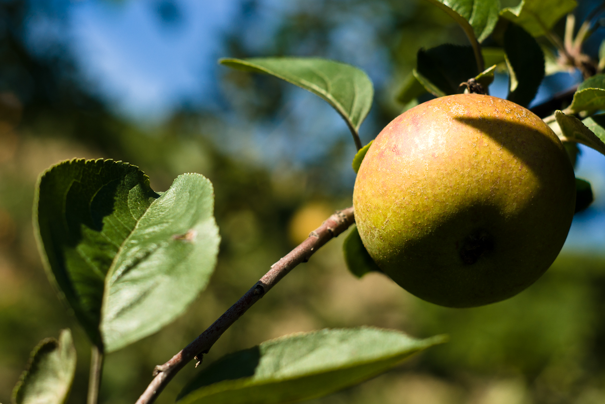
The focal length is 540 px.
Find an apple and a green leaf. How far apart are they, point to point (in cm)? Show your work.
Apple: at (465, 199), depth ≈ 16.2 cm
Green leaf: at (123, 246), depth ≈ 15.6 cm
Difference across the image ≈ 10.3 cm
Depth difference = 16.2 - 15.6 = 0.6 cm
Distance = √(difference across the image² + depth difference²) = √(10.3² + 0.6²) = 10.3 cm
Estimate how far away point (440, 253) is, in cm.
17.2
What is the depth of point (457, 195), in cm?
16.2
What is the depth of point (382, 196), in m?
0.173
